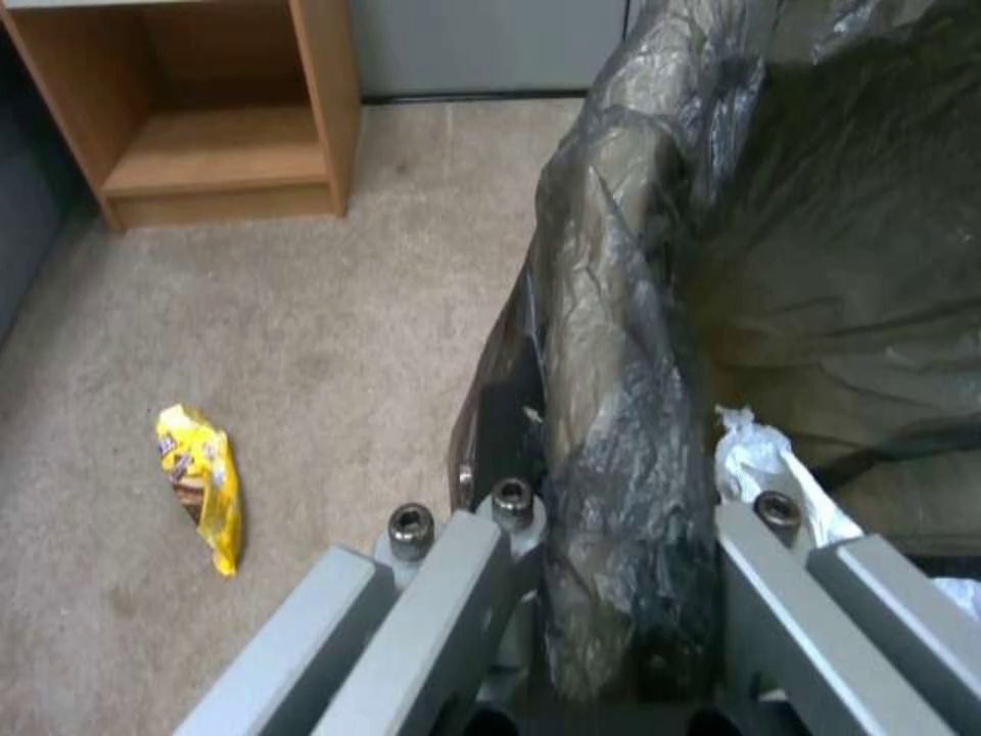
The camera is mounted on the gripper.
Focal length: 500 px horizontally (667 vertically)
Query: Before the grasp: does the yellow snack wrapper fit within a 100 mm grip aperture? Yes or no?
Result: yes
